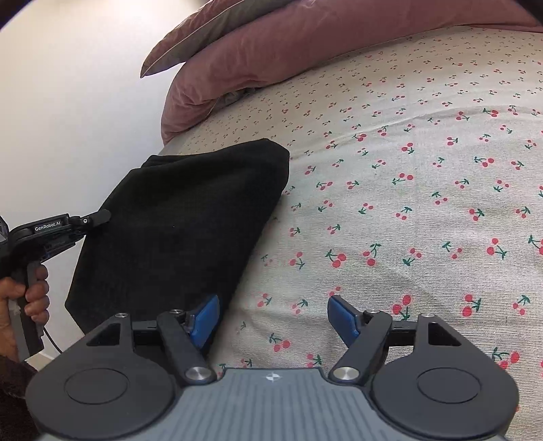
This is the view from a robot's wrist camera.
Would pixel x=205, y=27 be more than 35 centimetres from the camera in this shot?
Yes.
depth from camera for pixel x=83, y=226
Use centimetres. Number only.
23.1
I'm trying to figure out if pixel x=93, y=239 or pixel x=248, y=42 is closer to the camera. Which?
pixel x=93, y=239
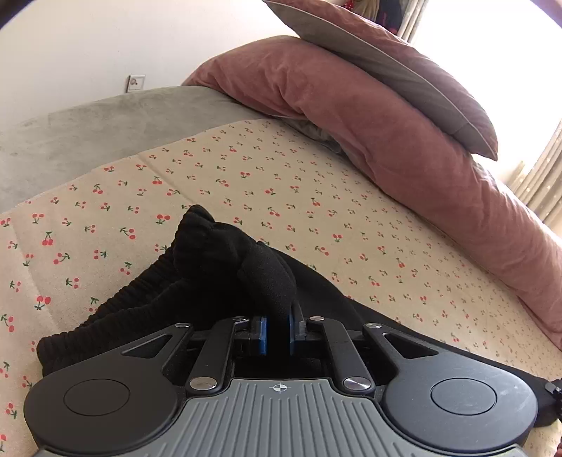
Would pixel x=441, y=78 be more than 20 centimetres from the camera in this shot?
Yes.
depth from camera for pixel x=175, y=126
Use centimetres. Number only.
38.8
I'm trying to figure out if pixel x=204, y=76 or pixel x=155, y=194 is closer to the camera. Which?
pixel x=155, y=194
